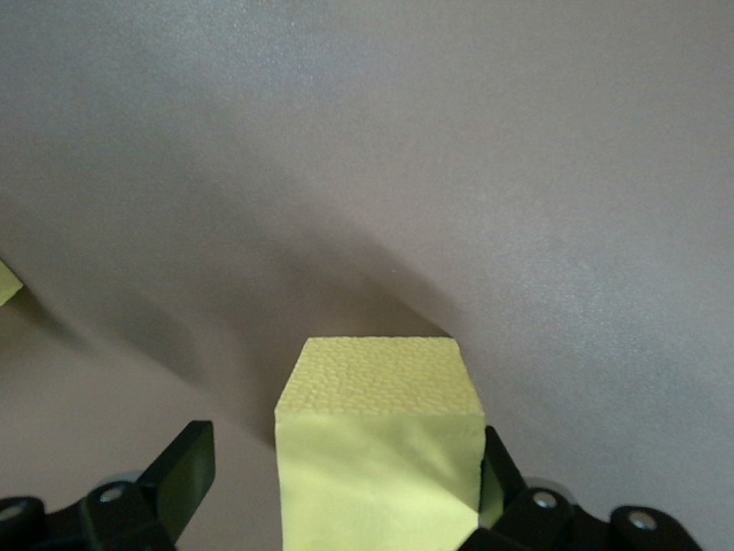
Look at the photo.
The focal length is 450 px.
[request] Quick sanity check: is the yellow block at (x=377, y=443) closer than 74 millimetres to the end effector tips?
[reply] Yes.
